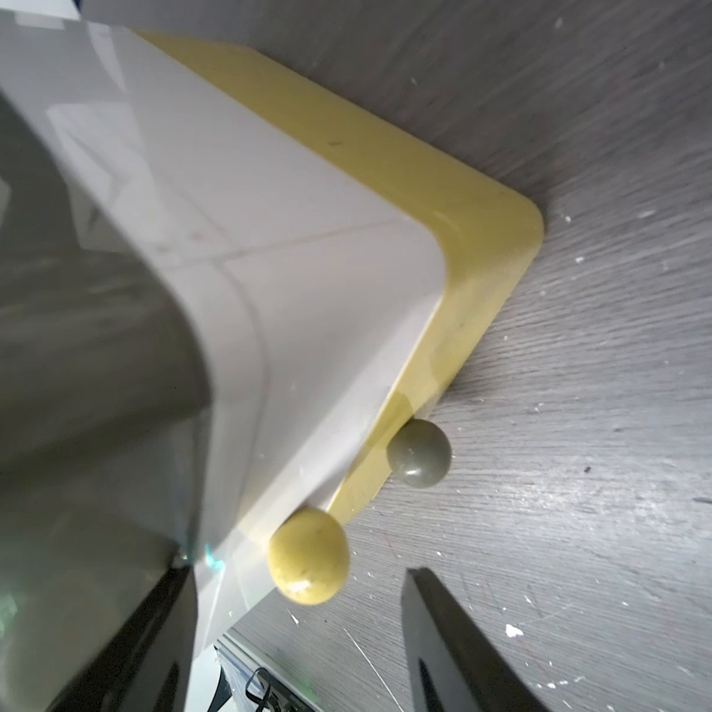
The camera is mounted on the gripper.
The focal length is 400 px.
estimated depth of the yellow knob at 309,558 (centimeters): 13.4
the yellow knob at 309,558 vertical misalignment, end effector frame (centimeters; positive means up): -2.8
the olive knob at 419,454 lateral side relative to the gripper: right
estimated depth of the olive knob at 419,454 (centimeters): 17.2
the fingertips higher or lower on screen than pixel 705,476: lower
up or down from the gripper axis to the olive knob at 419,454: down
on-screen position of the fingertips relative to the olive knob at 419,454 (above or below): below
